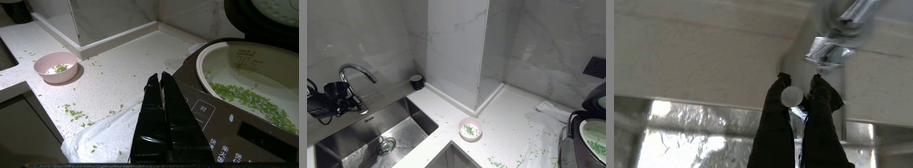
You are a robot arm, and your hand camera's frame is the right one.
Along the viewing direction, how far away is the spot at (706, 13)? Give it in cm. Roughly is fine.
24 cm.
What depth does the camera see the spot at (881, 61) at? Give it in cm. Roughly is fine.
24 cm.
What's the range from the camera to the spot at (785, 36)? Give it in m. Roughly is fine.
0.24 m.
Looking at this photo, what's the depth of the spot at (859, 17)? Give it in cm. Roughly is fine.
12 cm.
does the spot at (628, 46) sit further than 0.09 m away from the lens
Yes.
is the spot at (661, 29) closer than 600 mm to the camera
Yes.
